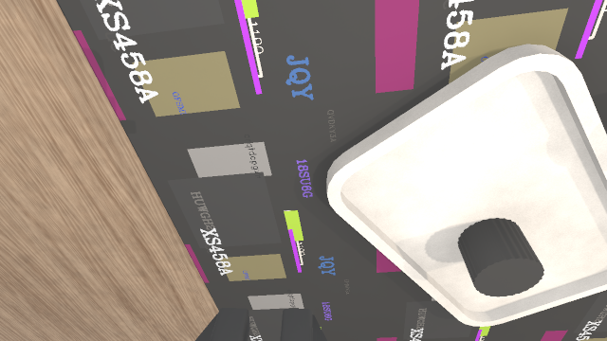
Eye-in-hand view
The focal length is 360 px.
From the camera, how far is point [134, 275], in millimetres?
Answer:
Its depth is about 1400 millimetres.
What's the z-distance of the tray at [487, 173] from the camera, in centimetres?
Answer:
20.4 centimetres from the camera.
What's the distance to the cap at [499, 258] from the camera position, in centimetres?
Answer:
20.6 centimetres, roughly.
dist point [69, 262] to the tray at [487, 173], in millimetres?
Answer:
Close to 1568 millimetres.
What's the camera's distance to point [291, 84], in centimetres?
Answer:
About 17.6 centimetres.
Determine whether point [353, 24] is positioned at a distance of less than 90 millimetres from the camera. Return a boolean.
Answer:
false
